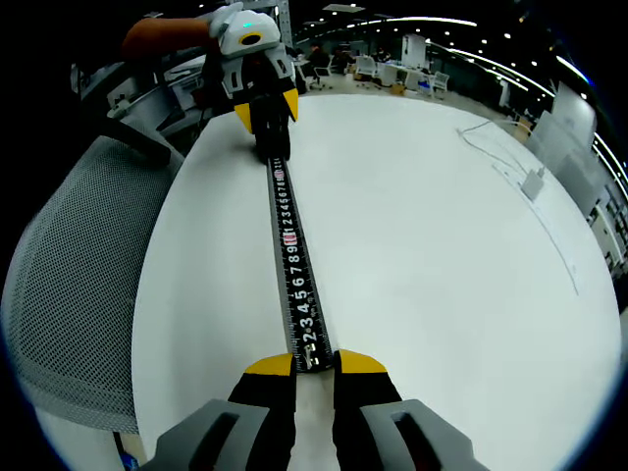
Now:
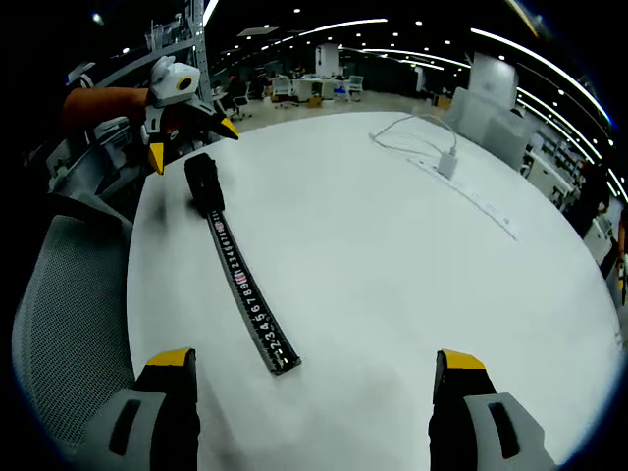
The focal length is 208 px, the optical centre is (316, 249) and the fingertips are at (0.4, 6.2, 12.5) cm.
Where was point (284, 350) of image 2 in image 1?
[319, 347]
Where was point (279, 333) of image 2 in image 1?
[319, 321]
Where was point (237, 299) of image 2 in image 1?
[279, 262]
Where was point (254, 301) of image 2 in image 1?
[299, 272]
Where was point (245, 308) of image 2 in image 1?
[286, 277]
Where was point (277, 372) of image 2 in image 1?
[300, 372]
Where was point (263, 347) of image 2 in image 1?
[292, 335]
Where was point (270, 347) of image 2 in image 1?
[302, 338]
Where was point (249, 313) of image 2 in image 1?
[289, 285]
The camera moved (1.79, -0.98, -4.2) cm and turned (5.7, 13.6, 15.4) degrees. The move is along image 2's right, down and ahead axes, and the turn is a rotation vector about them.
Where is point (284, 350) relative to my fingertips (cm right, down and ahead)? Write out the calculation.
Match in image 1: (319, 347)
Lens distortion: too large to triangulate
Depth ≈ 15.0 cm
Right of the camera ≈ -2.5 cm
Down from the camera ≈ 8.0 cm
Offset = (right, down, depth) − fingertips = (-2.5, 8.0, 15.0) − (0.4, 6.2, 12.5) = (-2.9, 1.8, 2.5) cm
Would closing now pinch that exact spot? no
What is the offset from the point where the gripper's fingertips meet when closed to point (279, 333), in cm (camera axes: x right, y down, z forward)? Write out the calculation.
Match in image 1: (319, 321)
Lens distortion: too large to triangulate
Depth ≈ 15.9 cm
Right of the camera ≈ -3.1 cm
Down from the camera ≈ 6.9 cm
Offset = (right, down, depth) − fingertips = (-3.1, 6.9, 15.9) − (0.4, 6.2, 12.5) = (-3.5, 0.7, 3.4) cm
Would closing now pinch that exact spot? no
